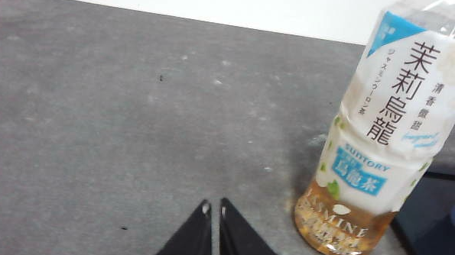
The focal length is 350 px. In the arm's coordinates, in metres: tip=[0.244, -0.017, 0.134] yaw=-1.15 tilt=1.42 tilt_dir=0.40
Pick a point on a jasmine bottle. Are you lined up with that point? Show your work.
Jasmine bottle: at (374, 133)
Where the gripper would land, going straight down: below the image
Gap right in the image ~ 0.093 m
Gap up in the image ~ 0.082 m
Image right, in the arm's axes = (cos(yaw), sin(yaw)) = (cos(-1.15), sin(-1.15)) = (0.408, -0.913)
Image up, in the arm's axes = (-sin(yaw), cos(yaw)) = (0.913, 0.408)
Move = gap right * image right + gap up * image up = 0.093 * (0.408, -0.913) + 0.082 * (0.913, 0.408) = (0.113, -0.051) m
Goal = tip + move = (0.244, -0.017) + (0.113, -0.051) = (0.357, -0.068) m
Length of the move = sqrt(0.113**2 + (-0.051)**2) = 0.124 m
Lined up (within 0.02 m)? 0.124 >= 0.02, so no
